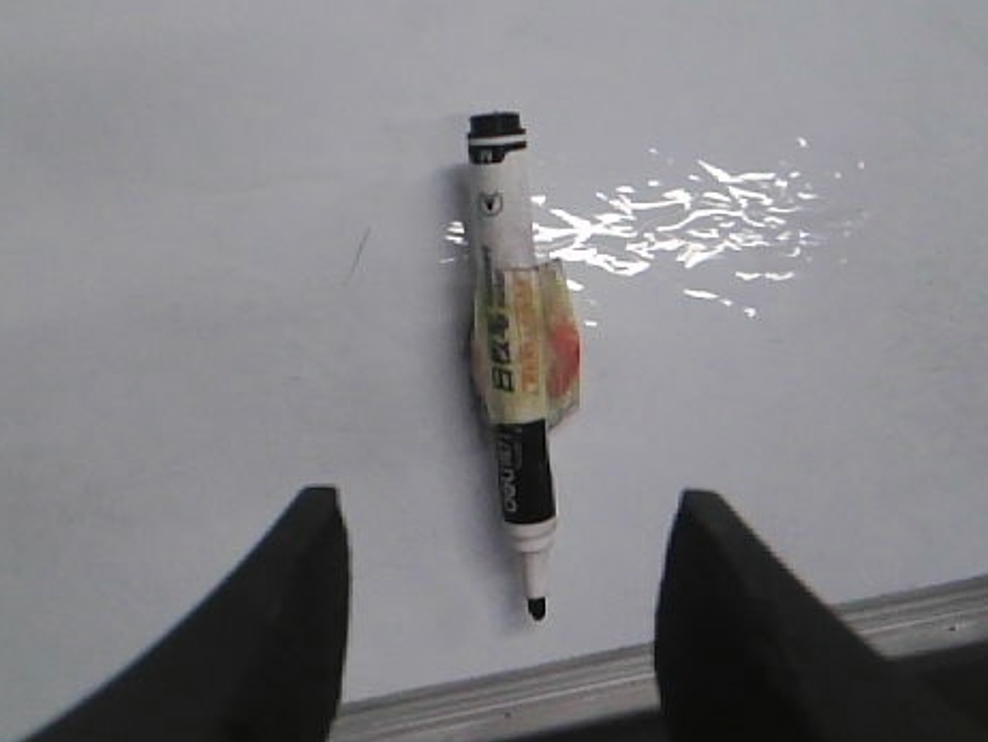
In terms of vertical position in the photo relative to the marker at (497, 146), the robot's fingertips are further down.
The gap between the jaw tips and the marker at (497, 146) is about 5.8 inches.
